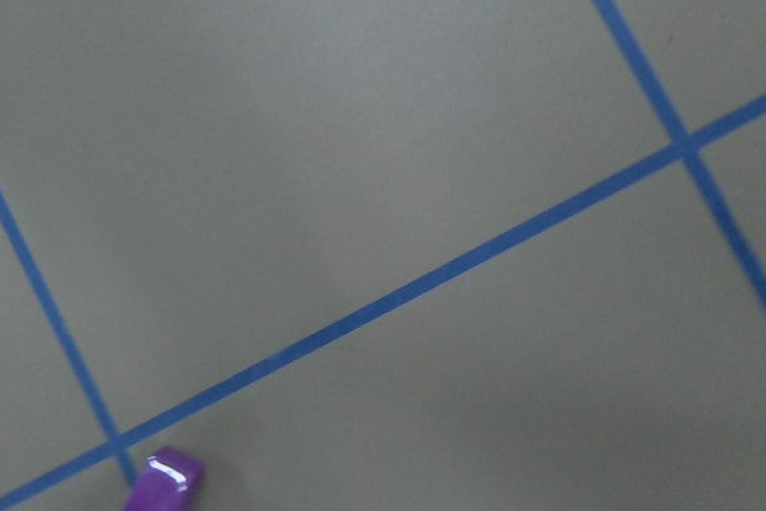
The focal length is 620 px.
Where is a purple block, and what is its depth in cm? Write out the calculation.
Pixel: (163, 488)
Endpoints: (138, 477), (188, 502)
Span in pixels = sqrt((188 - 138)**2 + (502 - 477)**2) = 56 px
Real span ~ 3.5 cm
Distance = focal length * real span / span in pixels = 620 * 3.5 / 56 = 38.8 cm
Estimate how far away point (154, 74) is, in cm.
40.5
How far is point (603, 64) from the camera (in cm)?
35.9
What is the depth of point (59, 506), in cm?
41.7
